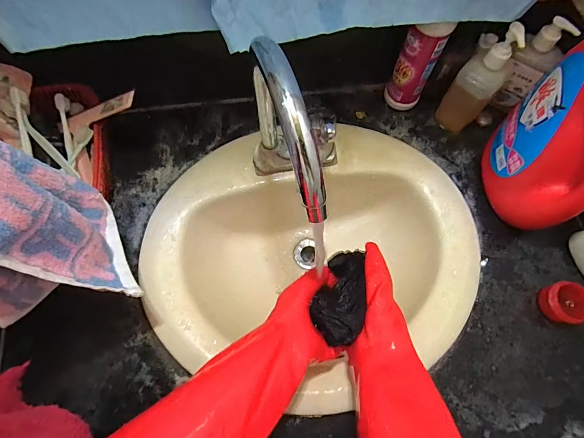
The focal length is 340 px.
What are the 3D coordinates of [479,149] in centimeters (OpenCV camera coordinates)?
(33.0, -12.2, 58.6)

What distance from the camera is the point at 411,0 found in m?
0.420

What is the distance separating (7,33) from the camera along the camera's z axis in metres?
0.393

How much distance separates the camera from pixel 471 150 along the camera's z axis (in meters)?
0.585

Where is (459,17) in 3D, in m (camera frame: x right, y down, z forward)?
(0.215, -0.259, 0.432)

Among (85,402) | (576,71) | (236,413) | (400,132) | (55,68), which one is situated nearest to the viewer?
(236,413)

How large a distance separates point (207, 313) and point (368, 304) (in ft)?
0.928

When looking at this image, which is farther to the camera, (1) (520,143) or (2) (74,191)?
(1) (520,143)

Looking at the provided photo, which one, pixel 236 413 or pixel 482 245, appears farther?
pixel 482 245

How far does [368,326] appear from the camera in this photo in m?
0.387

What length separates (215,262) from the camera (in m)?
0.568

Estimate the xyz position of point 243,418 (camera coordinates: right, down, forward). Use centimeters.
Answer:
(-4.2, 17.4, 29.7)

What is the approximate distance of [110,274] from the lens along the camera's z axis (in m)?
0.369

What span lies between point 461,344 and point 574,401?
0.166 meters

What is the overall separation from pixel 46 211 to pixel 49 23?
10.24 inches

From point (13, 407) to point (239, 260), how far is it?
1.121 feet

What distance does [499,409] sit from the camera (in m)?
0.439

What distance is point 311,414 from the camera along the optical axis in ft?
1.424

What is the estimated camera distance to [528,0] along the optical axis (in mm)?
412

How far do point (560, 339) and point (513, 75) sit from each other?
0.419 m

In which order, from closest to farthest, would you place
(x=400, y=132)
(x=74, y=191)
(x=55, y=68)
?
(x=74, y=191) < (x=55, y=68) < (x=400, y=132)

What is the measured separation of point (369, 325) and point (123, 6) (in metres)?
0.465

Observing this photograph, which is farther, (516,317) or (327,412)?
(516,317)
